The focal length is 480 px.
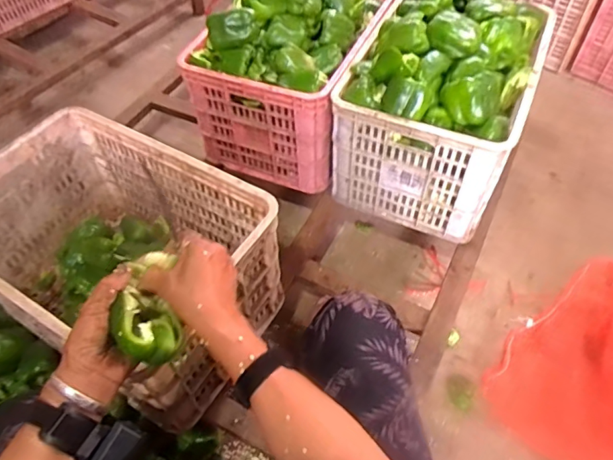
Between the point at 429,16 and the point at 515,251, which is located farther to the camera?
the point at 515,251

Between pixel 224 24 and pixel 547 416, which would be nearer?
pixel 547 416

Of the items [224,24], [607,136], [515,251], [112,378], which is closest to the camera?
[112,378]

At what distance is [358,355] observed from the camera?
0.494m

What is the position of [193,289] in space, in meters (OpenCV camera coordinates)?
(-0.110, 0.058, 0.462)

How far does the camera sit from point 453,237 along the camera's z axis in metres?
1.046

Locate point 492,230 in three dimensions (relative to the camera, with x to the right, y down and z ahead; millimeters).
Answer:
(454, 2, 1178)

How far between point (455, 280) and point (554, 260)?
0.340 meters

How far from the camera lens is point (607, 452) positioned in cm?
86.0

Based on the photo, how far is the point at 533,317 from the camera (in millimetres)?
1030

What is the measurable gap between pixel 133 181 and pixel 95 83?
169.4cm

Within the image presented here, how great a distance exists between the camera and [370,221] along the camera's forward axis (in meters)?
1.266

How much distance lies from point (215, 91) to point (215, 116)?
85 millimetres

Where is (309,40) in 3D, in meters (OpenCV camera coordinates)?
(0.007, -0.410, 1.030)

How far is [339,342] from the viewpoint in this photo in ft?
1.662

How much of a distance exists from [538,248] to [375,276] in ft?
1.317

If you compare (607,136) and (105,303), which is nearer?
(105,303)

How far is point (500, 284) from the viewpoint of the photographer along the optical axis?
3.620 ft

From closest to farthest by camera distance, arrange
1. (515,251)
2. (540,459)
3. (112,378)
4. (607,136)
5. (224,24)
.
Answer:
(112,378), (540,459), (224,24), (515,251), (607,136)

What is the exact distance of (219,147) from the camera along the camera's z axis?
1234mm

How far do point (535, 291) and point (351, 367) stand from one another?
0.770 metres

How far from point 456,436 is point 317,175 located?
617mm

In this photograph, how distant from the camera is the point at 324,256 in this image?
1186 millimetres
